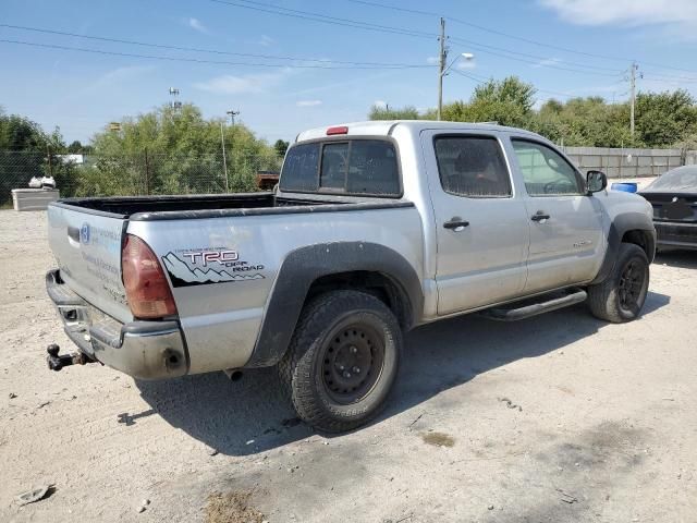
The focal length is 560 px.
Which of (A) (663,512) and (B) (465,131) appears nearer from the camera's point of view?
(A) (663,512)

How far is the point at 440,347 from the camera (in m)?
5.12

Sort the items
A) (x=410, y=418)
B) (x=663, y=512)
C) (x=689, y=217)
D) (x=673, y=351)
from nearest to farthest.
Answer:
1. (x=663, y=512)
2. (x=410, y=418)
3. (x=673, y=351)
4. (x=689, y=217)

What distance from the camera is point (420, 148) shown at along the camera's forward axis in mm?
3891

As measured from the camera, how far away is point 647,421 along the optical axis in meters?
3.69

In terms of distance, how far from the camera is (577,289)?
566 cm

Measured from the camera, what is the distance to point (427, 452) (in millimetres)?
3322

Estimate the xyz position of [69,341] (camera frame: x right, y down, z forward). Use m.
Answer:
(-2.47, 0.71, 4.96)

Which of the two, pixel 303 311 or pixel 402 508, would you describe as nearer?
pixel 402 508

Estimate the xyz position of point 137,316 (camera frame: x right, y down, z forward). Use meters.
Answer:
(-1.05, 0.28, 2.80)

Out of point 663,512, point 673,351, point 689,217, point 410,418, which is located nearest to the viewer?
point 663,512

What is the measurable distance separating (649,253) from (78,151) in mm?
21323

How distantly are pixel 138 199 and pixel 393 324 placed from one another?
239 cm

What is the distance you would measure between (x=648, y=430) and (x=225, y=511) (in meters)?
2.64

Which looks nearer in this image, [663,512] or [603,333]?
[663,512]

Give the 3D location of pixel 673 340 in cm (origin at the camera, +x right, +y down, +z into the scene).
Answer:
(307, 74, 529)

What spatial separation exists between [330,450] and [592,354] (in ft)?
9.07

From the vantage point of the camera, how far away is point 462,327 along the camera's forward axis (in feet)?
18.7

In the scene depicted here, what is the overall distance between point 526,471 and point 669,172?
8.08 metres

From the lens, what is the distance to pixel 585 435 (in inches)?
138

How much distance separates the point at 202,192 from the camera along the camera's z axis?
71.1 ft

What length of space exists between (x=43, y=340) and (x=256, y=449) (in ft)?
9.04

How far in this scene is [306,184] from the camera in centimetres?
488
